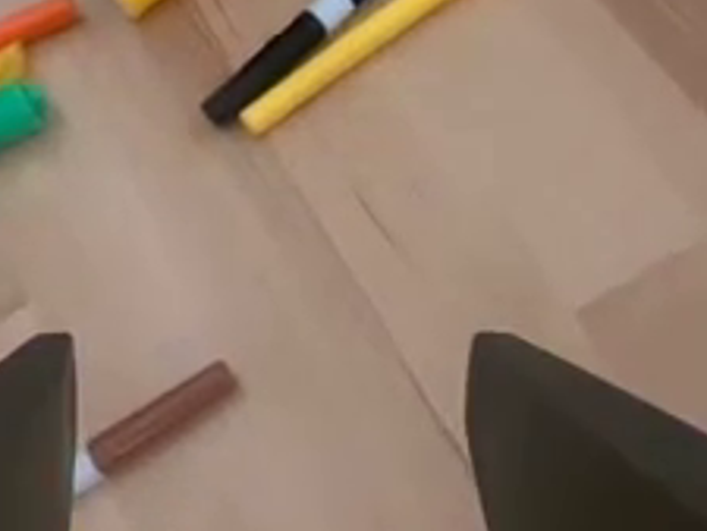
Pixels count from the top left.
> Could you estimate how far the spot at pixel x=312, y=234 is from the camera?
0.311 metres
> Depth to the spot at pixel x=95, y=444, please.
0.287 metres
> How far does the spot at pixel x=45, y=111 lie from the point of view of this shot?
0.333 metres
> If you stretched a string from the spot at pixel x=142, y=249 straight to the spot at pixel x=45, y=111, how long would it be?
0.064 metres
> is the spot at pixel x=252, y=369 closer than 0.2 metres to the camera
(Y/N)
N
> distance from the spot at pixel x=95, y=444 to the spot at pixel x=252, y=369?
0.050 metres
